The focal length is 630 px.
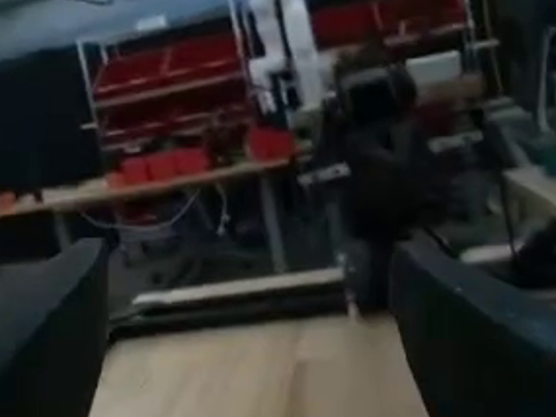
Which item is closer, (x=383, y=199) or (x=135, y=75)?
(x=383, y=199)

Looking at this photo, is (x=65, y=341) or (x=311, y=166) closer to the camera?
(x=65, y=341)

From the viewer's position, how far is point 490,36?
176.57 inches

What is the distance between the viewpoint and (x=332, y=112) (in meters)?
0.633

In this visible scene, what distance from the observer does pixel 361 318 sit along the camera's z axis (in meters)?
0.821

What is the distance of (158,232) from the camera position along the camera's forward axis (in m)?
4.415

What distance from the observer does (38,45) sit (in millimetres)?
4543

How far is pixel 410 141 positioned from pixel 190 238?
12.847 feet

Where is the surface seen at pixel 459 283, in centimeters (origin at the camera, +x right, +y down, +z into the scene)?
(2.5, 1.0, 9.2)

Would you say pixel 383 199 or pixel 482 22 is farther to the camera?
pixel 482 22

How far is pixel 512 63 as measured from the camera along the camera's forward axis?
14.771 ft

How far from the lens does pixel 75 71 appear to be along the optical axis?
14.572ft

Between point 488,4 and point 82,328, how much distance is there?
15.894ft

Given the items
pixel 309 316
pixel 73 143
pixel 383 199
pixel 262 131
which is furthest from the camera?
pixel 73 143

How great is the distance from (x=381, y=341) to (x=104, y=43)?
168.62 inches

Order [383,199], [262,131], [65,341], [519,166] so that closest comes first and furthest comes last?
1. [65,341]
2. [383,199]
3. [519,166]
4. [262,131]

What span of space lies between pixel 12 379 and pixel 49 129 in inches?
184.14

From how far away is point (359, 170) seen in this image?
23.72 inches

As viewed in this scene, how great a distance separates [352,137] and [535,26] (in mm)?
4363

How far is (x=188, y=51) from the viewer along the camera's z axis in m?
4.497

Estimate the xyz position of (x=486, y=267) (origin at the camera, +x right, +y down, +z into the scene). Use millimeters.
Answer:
(264, 74, 847)

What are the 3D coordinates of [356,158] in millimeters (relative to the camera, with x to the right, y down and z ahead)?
(71, -48, 601)

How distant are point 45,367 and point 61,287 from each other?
0.013m
